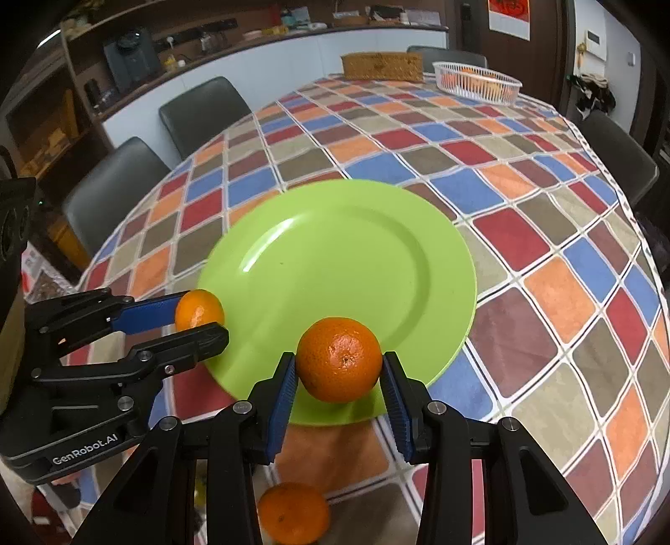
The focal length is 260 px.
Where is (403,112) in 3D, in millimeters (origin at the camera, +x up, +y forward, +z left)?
(336, 398, -122)

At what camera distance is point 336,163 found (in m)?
0.303

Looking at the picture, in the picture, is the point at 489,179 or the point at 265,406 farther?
the point at 489,179

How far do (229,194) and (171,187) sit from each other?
186mm

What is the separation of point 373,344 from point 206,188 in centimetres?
35.6

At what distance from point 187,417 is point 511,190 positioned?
39.1cm

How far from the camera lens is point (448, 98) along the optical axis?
0.453 metres

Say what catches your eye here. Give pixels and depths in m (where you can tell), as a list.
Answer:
- woven box (381,67)
- white basket (478,82)
- green plate (335,251): 0.212 m

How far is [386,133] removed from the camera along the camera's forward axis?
1.120 ft

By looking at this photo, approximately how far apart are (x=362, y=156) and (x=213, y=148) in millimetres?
346

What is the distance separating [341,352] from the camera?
10.4 cm

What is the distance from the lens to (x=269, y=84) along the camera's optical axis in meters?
1.038

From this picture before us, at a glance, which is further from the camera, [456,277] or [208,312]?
[456,277]

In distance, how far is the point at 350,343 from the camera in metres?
0.106

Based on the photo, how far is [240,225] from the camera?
229 mm

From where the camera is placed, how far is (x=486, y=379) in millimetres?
142

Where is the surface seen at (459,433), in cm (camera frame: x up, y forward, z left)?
(-4.3, 6.2, -3.6)
